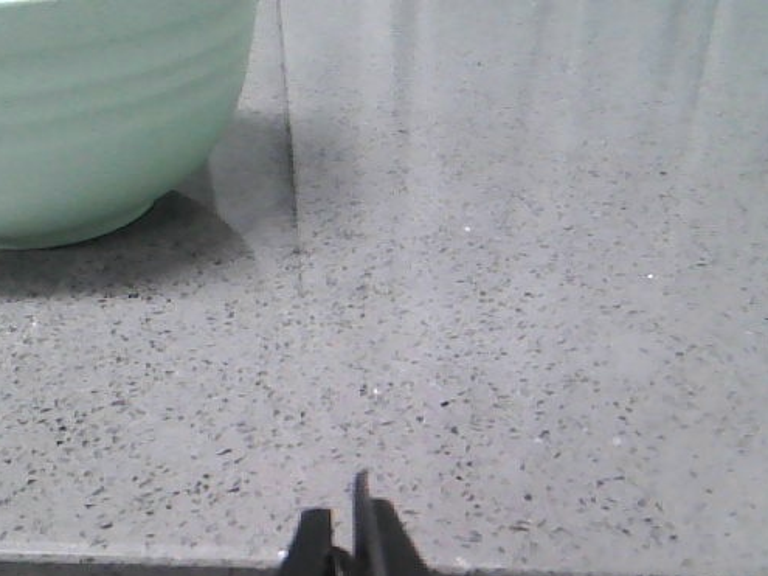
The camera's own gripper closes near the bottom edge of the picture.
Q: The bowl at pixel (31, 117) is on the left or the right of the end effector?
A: Left.
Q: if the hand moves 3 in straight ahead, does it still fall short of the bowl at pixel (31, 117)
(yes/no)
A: Yes.
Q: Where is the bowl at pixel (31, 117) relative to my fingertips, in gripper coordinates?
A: Left by 3.6 in, then up by 2.2 in, then forward by 5.3 in.
